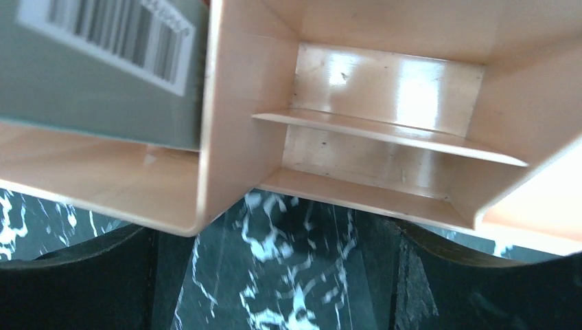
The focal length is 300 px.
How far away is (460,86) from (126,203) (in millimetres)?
137

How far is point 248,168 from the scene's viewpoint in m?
0.11

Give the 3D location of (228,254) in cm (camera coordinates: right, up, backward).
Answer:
(-3.7, -5.1, -17.7)

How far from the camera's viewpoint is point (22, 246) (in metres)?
0.21

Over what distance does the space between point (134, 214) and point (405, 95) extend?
0.12m

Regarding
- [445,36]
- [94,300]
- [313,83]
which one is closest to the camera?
[94,300]

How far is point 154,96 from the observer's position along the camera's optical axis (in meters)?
0.07

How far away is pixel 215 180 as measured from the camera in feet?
0.27

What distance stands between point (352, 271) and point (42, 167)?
0.14m

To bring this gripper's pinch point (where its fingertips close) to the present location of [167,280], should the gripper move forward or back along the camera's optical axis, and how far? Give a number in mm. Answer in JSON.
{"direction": "back", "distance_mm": 37}

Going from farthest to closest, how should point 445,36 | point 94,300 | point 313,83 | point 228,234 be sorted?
point 228,234 > point 313,83 > point 445,36 > point 94,300

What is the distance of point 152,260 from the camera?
100mm

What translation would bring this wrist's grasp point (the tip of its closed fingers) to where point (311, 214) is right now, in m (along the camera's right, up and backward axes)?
(0.018, -0.008, -0.011)

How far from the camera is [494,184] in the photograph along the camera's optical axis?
0.347 ft

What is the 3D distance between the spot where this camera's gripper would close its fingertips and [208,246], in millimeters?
60

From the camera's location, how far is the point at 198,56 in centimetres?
7.6

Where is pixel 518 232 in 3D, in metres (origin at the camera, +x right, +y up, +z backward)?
(0.103, -0.029, -0.133)

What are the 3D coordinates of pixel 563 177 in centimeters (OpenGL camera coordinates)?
(11.9, -0.4, -12.9)

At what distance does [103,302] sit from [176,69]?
0.06 m

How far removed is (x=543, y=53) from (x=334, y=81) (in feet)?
0.25

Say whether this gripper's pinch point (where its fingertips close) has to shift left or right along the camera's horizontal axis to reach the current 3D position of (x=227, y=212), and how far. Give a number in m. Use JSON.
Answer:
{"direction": "left", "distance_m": 0.029}

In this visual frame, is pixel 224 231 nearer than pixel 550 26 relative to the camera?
No

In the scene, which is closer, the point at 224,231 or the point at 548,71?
the point at 548,71

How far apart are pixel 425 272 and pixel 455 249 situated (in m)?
0.01

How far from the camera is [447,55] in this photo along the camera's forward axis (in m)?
0.12

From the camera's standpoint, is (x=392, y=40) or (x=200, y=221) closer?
(x=200, y=221)

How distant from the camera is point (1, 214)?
0.696 ft
